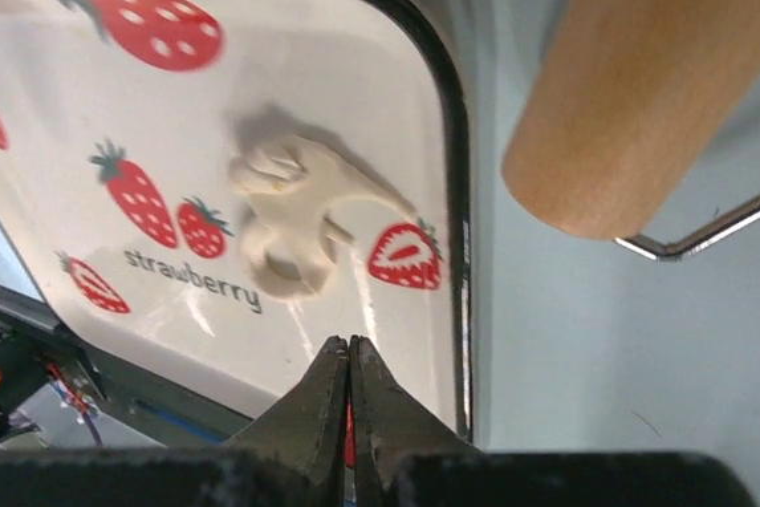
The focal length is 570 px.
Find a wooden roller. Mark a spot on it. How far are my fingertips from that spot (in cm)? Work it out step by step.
Where the fingertips would meet: at (348, 344), depth: about 14.9 cm
Wooden roller: at (679, 23), depth: about 10.1 cm
Forward = object depth - fingertip depth = 10.1 - 14.9 = -4.8 cm
Right of the fingertips: about 5.9 cm
Down from the fingertips: about -6.3 cm
Straight-line distance = sqrt(forward^2 + right^2 + down^2) = sqrt((-4.8)^2 + 5.9^2 + (-6.3)^2) = 9.9 cm
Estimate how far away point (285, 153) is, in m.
0.212
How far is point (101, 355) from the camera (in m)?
0.499
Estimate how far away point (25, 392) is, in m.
0.562
